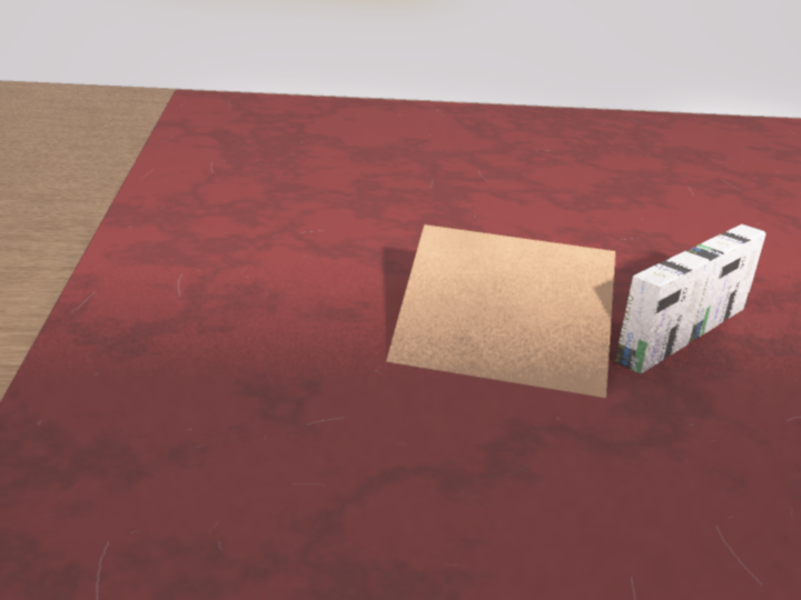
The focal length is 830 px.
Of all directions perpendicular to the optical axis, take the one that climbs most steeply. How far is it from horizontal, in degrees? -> 64
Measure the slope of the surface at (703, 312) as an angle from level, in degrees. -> 90
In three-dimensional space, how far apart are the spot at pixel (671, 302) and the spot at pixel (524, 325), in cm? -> 6.3
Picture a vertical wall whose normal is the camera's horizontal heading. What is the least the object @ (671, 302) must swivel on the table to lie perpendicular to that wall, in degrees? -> 43
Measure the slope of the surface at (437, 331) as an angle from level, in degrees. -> 24
